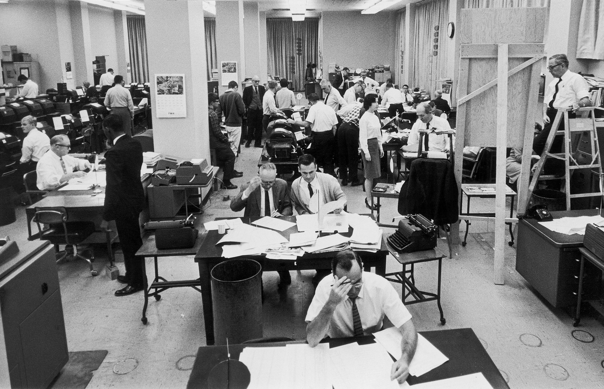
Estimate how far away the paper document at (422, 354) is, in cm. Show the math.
Endpoints: (372, 333), (448, 359)
Real span ≈ 38.7 cm
Span in pixels = sqrt((448 - 372)^2 + (359 - 333)^2) = 80 px
Focal length ≈ 510 px
Distance from the camera = focal length * real span / span in pixels = 510 * 38.7 / 80 = 246.7 cm
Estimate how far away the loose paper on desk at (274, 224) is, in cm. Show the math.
Endpoints: (251, 222), (296, 224)
Real span ≈ 37.0 cm
Span in pixels = sqrt((296 - 251)^2 + (224 - 222)^2) = 45 px
Distance from the camera = focal length * real span / span in pixels = 510 * 37.0 / 45 = 419.3 cm
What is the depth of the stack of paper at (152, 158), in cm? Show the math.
Endpoints: (142, 158), (160, 158)
Real span ≈ 23.8 cm
Span in pixels = 160 - 142 = 18 px
Distance from the camera = focal length * real span / span in pixels = 510 * 23.8 / 18 = 674.3 cm
